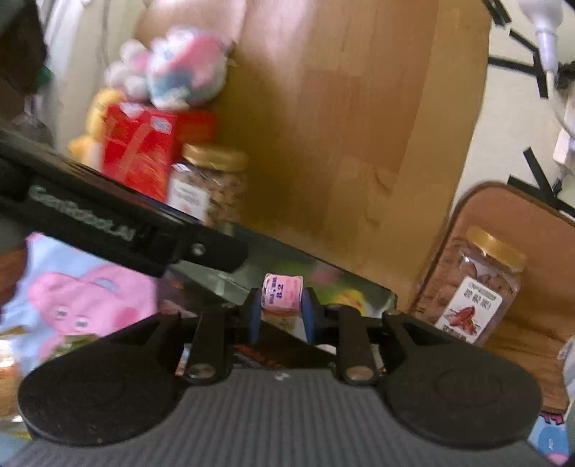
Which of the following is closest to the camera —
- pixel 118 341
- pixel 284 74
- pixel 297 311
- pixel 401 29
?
pixel 118 341

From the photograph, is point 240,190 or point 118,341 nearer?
point 118,341

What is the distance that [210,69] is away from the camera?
0.334 meters

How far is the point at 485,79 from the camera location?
237 mm

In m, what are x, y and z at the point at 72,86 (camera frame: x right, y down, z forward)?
(-0.576, -0.396, 0.488)

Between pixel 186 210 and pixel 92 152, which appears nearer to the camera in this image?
pixel 186 210

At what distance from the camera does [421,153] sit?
12.45 inches

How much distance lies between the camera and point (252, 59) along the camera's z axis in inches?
14.90

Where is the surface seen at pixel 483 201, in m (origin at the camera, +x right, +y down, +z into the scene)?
(0.272, -0.038, 0.283)

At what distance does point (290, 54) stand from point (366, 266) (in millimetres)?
351

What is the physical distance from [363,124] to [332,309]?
0.317 metres

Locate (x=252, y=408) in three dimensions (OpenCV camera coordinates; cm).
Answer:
(-0.5, 3.6, 4.4)

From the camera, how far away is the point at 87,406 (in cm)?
3.5

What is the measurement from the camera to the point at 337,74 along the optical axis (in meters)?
0.331

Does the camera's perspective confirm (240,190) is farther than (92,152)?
No

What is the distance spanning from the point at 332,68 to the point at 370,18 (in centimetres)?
10.2

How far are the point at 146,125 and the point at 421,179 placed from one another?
39.6cm

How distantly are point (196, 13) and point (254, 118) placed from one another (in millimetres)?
286

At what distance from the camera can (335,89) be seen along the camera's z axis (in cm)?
34.1

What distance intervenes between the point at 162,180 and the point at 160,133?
0.220 feet

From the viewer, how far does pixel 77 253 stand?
0.918ft

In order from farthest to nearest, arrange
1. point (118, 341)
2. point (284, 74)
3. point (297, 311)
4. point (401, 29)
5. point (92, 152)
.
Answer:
point (92, 152) → point (284, 74) → point (401, 29) → point (297, 311) → point (118, 341)

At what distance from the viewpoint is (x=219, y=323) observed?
81 millimetres
